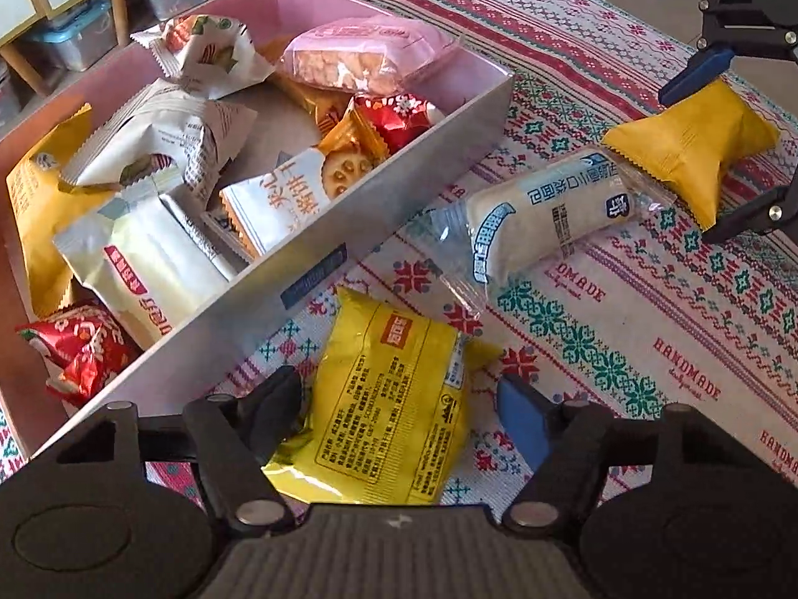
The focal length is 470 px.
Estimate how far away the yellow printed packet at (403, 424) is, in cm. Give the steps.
Real size ≈ 4.8 cm
Edges: (312, 387), (460, 448)
Size in the image = √((460 − 312)² + (448 − 387)²) = 160 px
Depth = focal length × real size / size in the image = 470 × 4.8 / 160 = 14.1 cm
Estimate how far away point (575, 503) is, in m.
0.062
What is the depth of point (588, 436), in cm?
8.3
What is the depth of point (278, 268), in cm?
15.2
